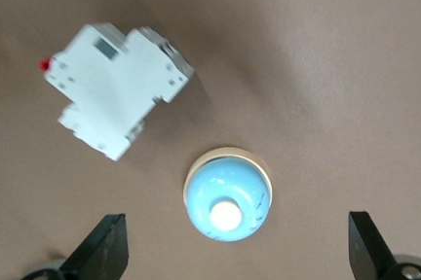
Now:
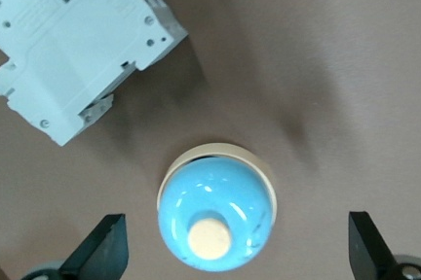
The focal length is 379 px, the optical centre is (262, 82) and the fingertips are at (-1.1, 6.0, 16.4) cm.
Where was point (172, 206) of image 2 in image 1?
[196, 196]
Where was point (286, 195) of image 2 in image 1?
[278, 181]
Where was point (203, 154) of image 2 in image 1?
[214, 156]
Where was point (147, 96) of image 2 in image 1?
[169, 118]
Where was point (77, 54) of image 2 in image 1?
[121, 95]
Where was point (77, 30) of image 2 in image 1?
[120, 78]
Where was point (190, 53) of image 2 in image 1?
[198, 83]
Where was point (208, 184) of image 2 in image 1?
[221, 178]
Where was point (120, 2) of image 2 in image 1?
[148, 56]
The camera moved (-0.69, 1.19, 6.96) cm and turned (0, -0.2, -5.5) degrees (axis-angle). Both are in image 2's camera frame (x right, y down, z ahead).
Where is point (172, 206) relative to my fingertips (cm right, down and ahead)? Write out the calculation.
In image 1: (196, 196)
Lens distortion: small
Without the rotation = (196, 196) rotated by (0, 0.2, 5.5) degrees = (187, 189)
Parallax in y = 189 - 206 = -17 px
Pixels from centre = 189 - 82 = 107 px
Depth = (focal length * move down - pixels from centre * move ahead) / parallax = (379 * 1.19 - 107 * 6.96) / (-17) = (451.01 - 744.72) / (-17) = -293.71 / (-17) = 17.3 cm
Right of the camera = (x - centre x) * depth / focal length = (172 - 262) * 17.3 / 379 = -4.1 cm
Down from the camera = (y - centre y) * depth / focal length = (206 - 82) * 17.3 / 379 = 5.7 cm
From the fingertips = (right, down, depth) - fingertips = (-4.1, 5.7, 17.3) - (-1.1, 6.0, 16.4) = (-3.0, -0.3, 0.9) cm
Between the fingers? maybe
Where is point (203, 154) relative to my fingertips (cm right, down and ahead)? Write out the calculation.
In image 1: (214, 156)
Lens distortion: small
Without the rotation = (214, 156) rotated by (0, 0.2, 5.5) degrees = (208, 151)
Parallax in x = 208 - 203 = 5 px, too small to triangulate
Estimated depth ≈ 19.6 cm
Right of the camera = (x - centre x) * depth / focal length = (203 - 262) * 19.6 / 379 = -3.1 cm
Down from the camera = (y - centre y) * depth / focal length = (154 - 82) * 19.6 / 379 = 3.7 cm
From the fingertips = (right, down, depth) - fingertips = (-3.1, 3.7, 19.6) - (-1.1, 6.0, 16.4) = (-2.0, -2.3, 3.2) cm
Between the fingers? no
